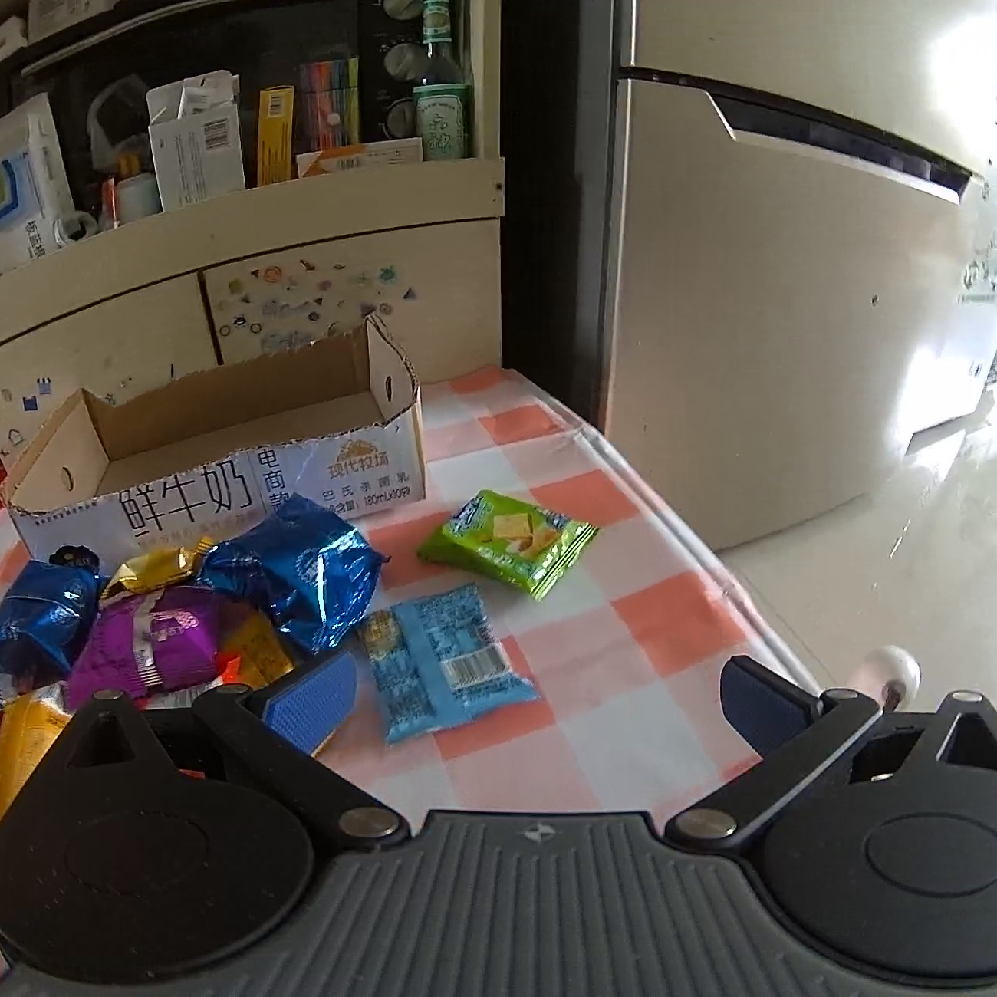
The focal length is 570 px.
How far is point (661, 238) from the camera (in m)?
0.42
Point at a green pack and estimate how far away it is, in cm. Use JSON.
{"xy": [514, 541], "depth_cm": 32.2}
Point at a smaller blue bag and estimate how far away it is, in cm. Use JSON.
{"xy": [441, 669], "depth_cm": 25.1}
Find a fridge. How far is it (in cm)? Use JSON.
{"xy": [739, 223], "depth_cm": 43.0}
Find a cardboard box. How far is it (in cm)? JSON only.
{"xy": [356, 438], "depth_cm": 31.8}
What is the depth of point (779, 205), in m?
0.43
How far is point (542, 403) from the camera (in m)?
0.48
